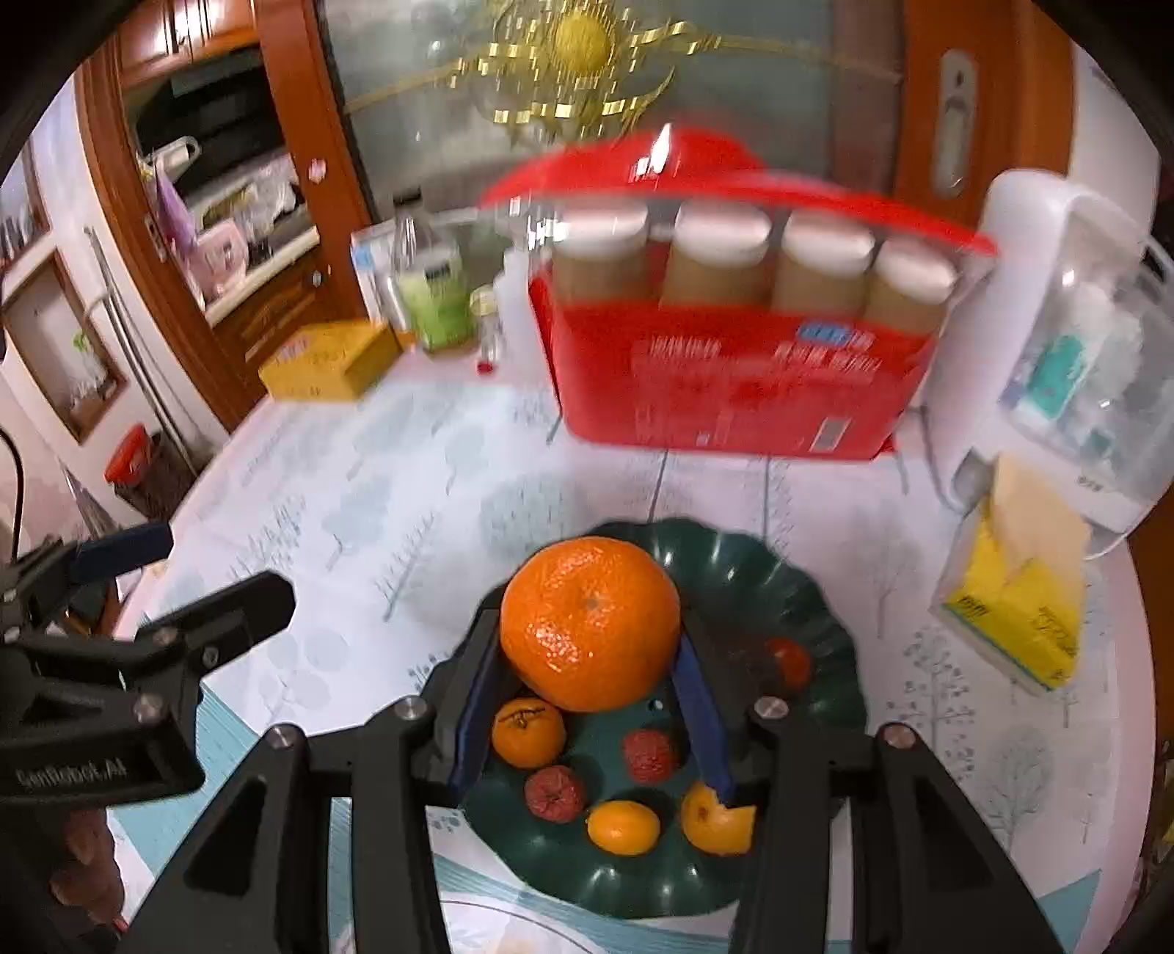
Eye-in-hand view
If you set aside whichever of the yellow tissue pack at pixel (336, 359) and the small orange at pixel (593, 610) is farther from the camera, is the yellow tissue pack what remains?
no
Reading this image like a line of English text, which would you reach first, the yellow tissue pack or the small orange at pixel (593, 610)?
the yellow tissue pack
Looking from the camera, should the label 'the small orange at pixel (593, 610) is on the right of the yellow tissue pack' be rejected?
no
